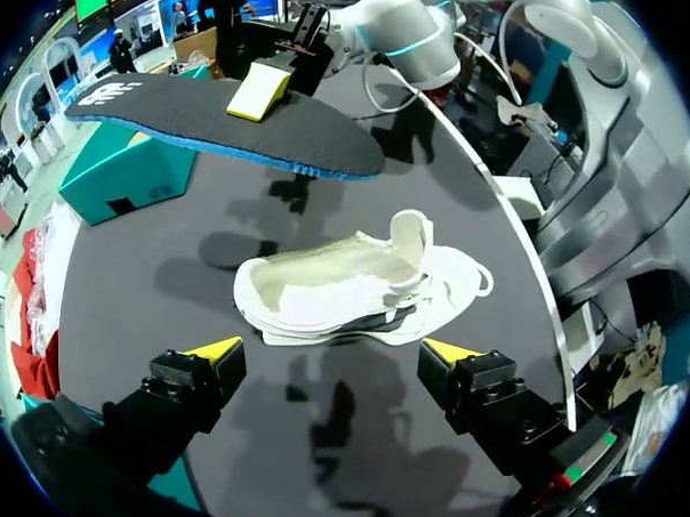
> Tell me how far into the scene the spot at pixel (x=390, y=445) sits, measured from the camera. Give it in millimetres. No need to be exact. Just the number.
225
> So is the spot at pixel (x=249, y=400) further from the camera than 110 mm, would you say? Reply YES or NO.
YES
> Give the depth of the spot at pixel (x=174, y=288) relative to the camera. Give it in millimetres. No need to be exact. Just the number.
290
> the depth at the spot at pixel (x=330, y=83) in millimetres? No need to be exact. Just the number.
595
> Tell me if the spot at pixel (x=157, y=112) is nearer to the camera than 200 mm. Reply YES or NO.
YES
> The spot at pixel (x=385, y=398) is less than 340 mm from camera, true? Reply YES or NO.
YES
